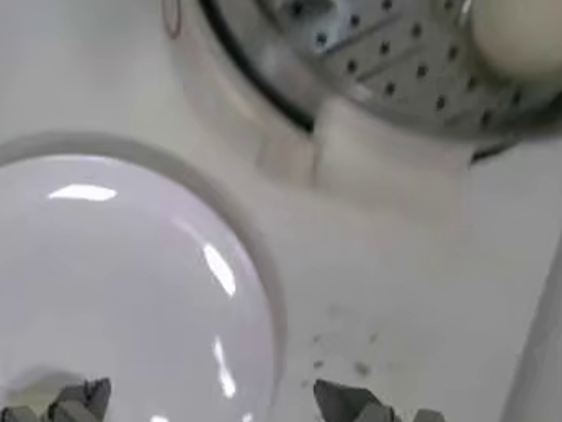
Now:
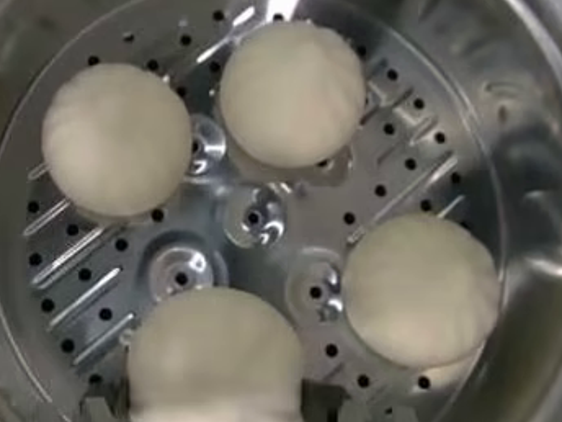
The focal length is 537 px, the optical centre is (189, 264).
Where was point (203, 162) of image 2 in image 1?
out of view
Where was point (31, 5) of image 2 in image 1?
out of view
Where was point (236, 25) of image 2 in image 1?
out of view
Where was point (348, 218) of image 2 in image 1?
out of view
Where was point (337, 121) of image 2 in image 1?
out of view
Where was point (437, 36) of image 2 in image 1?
out of view
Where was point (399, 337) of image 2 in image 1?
[524, 43]
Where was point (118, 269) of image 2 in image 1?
out of view
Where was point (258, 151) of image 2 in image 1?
out of view
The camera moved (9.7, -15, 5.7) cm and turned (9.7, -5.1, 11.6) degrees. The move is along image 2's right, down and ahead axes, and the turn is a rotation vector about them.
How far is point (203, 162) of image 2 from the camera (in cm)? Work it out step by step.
Match in image 1: out of view, so can't triangulate
Depth: about 29.5 cm
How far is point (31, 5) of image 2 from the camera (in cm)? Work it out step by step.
Match in image 1: out of view, so can't triangulate
Depth: about 24.8 cm
